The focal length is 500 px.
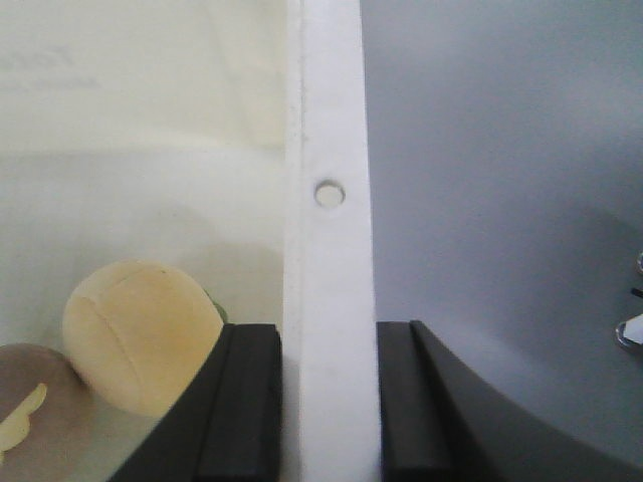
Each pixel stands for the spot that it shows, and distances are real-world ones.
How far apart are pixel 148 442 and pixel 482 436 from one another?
1.95 inches

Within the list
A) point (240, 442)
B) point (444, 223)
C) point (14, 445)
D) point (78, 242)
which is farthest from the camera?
point (444, 223)

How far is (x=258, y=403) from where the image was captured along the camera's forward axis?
0.09 m

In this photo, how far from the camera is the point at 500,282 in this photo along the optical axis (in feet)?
3.96

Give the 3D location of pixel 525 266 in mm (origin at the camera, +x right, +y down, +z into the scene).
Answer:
(495, 102, 1202)

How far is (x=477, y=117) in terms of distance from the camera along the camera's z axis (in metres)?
1.42

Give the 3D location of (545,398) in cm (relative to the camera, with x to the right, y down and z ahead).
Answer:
(49.4, 38.4, 110.2)

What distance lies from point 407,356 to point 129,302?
7.45 inches

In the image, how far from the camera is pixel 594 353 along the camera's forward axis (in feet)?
3.67

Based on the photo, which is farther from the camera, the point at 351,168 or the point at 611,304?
the point at 611,304

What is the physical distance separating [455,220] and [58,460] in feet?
3.81

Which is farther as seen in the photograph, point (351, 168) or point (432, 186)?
point (432, 186)

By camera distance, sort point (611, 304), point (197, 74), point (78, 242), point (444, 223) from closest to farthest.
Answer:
1. point (197, 74)
2. point (78, 242)
3. point (611, 304)
4. point (444, 223)

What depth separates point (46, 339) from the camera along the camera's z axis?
31.0 cm

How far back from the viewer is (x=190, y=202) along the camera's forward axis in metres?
0.34

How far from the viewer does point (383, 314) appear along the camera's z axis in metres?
1.18

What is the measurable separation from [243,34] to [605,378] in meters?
1.15

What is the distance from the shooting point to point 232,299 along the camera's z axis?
320mm

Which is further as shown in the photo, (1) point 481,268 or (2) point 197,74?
(1) point 481,268

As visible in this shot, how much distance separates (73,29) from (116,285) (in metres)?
0.13

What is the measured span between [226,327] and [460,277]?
1.18 meters

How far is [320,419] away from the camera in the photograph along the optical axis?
9.2cm

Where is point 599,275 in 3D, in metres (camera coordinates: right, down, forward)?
(0.645, 0.119, 1.158)
